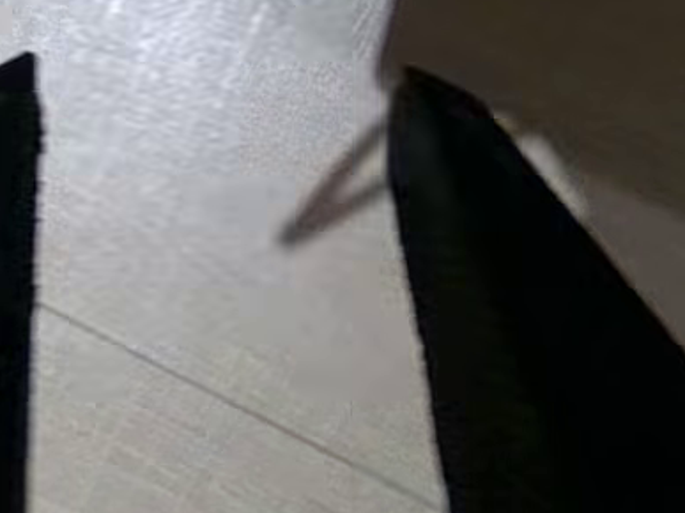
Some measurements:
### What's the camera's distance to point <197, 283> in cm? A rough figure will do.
40

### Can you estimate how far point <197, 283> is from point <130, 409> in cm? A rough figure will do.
6

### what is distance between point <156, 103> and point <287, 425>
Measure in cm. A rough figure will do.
12

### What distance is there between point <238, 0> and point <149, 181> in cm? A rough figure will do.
7

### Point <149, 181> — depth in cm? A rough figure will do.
39

